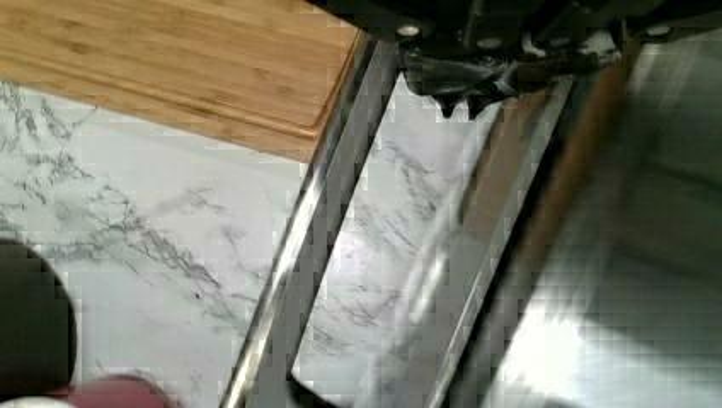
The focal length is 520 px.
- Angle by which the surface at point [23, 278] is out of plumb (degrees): 6
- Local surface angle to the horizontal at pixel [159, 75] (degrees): 0
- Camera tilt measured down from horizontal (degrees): 82
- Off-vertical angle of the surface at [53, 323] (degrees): 13
